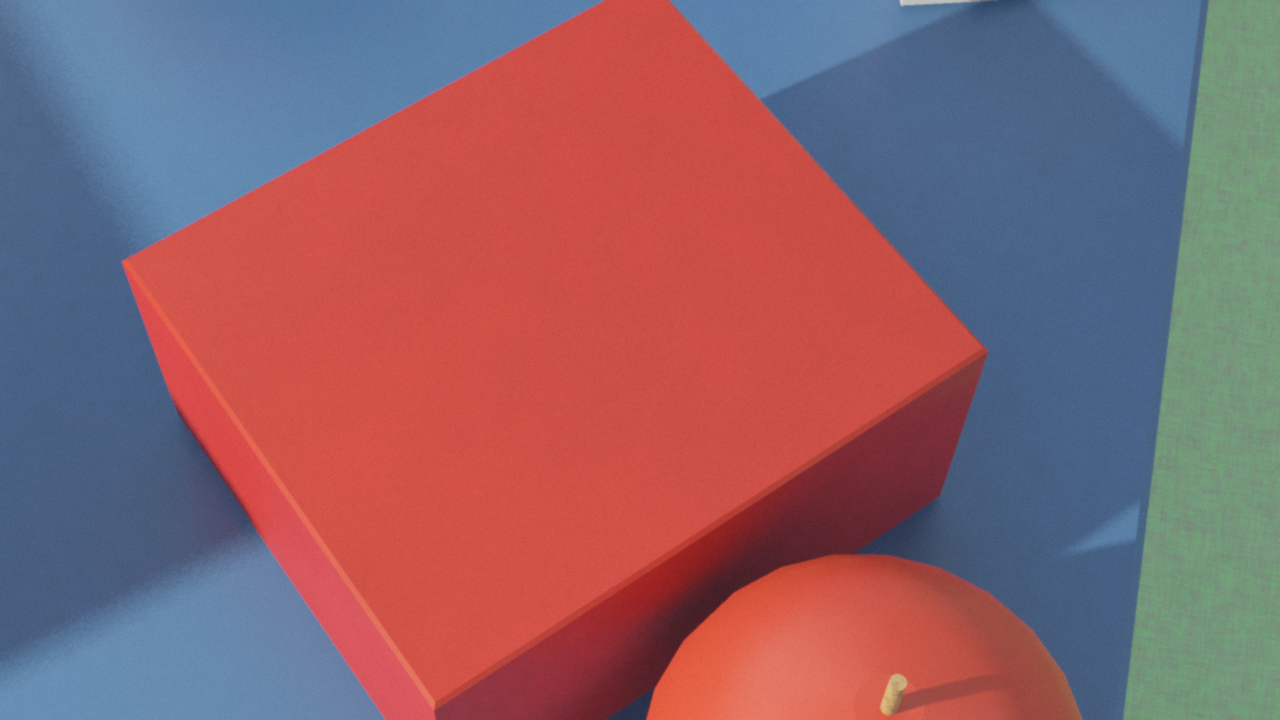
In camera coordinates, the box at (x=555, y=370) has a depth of 13.4in.
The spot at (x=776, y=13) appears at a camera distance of 17.7in.
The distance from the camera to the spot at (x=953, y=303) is 16.3in.
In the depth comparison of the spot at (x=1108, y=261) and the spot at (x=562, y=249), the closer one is the spot at (x=562, y=249).
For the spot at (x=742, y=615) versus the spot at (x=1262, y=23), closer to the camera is the spot at (x=742, y=615).
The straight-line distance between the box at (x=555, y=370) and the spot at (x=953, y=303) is 4.2in.
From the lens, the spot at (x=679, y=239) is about 13.9in away.
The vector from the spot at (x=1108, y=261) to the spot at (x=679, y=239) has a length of 4.4in.
